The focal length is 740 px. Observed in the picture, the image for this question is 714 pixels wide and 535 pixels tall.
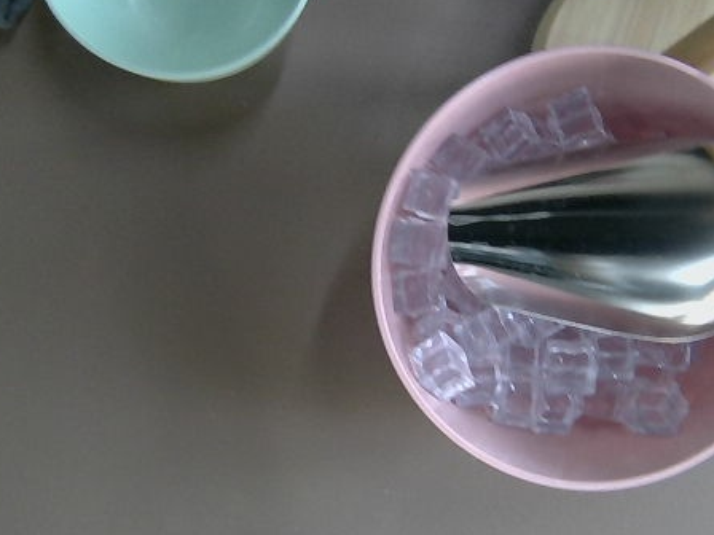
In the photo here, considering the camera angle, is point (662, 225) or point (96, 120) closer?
point (662, 225)

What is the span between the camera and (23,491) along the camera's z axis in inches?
15.82

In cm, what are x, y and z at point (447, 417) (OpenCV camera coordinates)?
(4.1, 6.8, 32.8)

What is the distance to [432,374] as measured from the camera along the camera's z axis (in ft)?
1.130

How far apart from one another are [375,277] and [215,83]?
16.6cm

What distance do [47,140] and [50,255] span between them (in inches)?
2.44

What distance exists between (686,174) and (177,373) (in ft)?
0.903

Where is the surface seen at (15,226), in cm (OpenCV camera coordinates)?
(-18.4, -2.2, 40.7)

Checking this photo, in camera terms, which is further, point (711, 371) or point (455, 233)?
point (711, 371)

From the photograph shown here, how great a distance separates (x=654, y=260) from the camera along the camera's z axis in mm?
311

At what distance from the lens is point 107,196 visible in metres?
0.410

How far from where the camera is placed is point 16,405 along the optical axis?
1.324ft

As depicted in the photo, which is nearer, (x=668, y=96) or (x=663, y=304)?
(x=663, y=304)

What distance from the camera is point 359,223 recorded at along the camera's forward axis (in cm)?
41.4

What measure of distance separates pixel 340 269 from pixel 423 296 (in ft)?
0.225

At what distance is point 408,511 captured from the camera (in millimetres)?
409

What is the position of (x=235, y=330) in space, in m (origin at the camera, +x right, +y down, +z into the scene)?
(-0.067, 0.035, 0.409)

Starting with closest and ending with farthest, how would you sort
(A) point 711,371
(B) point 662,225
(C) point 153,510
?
(B) point 662,225 < (A) point 711,371 < (C) point 153,510

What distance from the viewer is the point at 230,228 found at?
0.412 metres

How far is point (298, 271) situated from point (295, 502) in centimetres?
12.9

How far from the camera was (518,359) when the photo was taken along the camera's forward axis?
1.184 feet

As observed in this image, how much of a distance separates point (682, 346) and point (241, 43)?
27.7cm

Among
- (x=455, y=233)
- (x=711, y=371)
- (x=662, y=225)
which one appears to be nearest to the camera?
(x=662, y=225)
